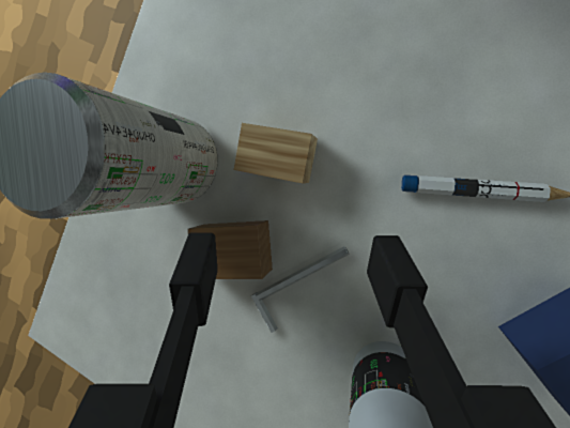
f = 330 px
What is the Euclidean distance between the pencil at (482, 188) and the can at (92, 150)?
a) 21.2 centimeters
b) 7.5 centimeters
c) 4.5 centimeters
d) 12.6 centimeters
a) 21.2 centimeters
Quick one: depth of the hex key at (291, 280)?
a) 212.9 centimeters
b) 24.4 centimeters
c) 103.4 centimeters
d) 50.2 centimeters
b) 24.4 centimeters
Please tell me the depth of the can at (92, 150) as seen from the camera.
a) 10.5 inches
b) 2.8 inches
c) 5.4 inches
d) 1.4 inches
c) 5.4 inches
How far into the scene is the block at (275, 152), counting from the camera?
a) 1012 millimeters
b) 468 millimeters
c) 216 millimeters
c) 216 millimeters
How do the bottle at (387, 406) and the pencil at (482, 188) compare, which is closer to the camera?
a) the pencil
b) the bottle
b) the bottle
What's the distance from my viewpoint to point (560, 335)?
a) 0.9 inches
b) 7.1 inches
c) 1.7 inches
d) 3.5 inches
b) 7.1 inches
